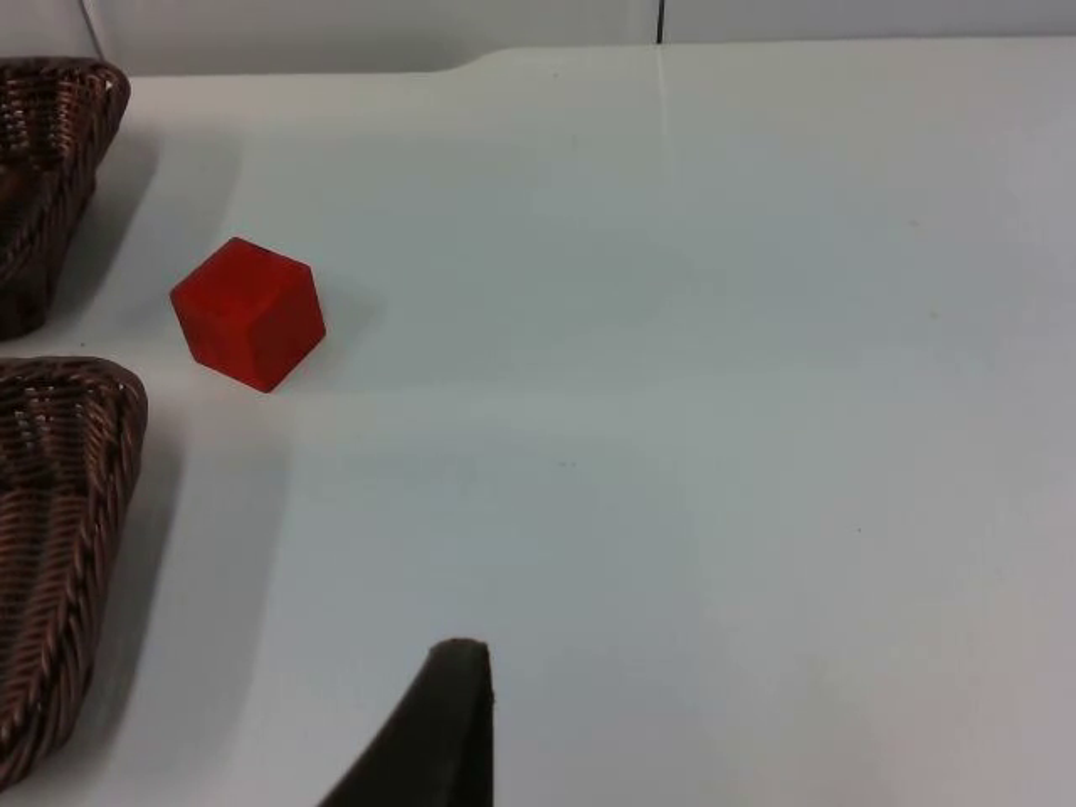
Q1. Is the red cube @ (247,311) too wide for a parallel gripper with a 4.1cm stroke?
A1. yes

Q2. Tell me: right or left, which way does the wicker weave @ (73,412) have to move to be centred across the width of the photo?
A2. right

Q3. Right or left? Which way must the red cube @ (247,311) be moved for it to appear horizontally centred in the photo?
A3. right

